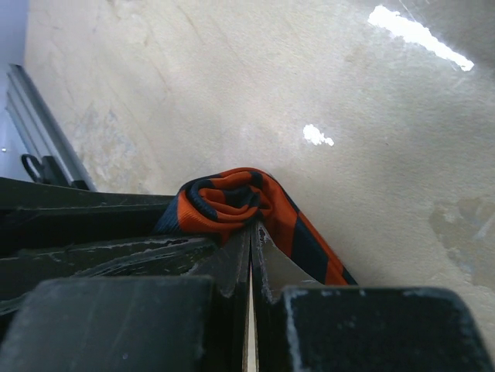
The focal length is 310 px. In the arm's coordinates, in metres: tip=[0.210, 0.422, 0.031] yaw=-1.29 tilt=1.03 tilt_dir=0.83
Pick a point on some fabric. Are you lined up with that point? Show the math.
Fabric: at (217, 204)
Spot straight below the gripper: (250, 227)
Error right in the image ≈ 0.008 m, ignoring height (the point only appears left of the landing spot because of the viewpoint)
Error up in the image ≈ 0.013 m
Image right, in the arm's axes = (cos(yaw), sin(yaw)) = (cos(-1.29), sin(-1.29)) = (0.277, -0.961)
Image up, in the arm's axes = (-sin(yaw), cos(yaw)) = (0.961, 0.277)
Move = error right * image right + error up * image up = 0.008 * (0.277, -0.961) + 0.013 * (0.961, 0.277) = (0.015, -0.004) m
Target = tip + move = (0.210, 0.422) + (0.015, -0.004) = (0.225, 0.418) m
Distance to move = sqrt(0.015^2 + (-0.004)^2) = 0.016 m
Lined up (within 0.02 m)? 0.016 < 0.02, so yes
